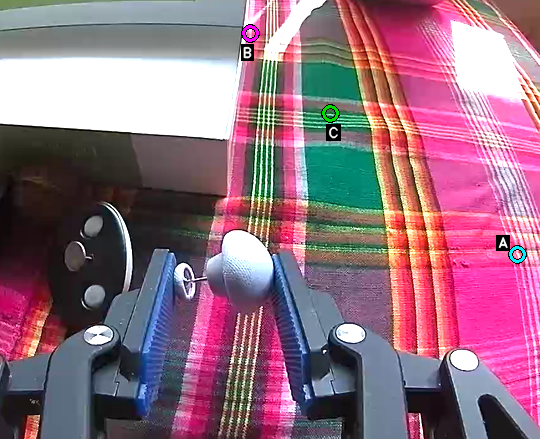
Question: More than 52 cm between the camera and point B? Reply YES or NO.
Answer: NO.

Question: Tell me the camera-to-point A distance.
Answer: 16.3 cm.

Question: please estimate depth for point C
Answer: 20.3 cm.

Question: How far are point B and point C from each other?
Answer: 9.1 cm.

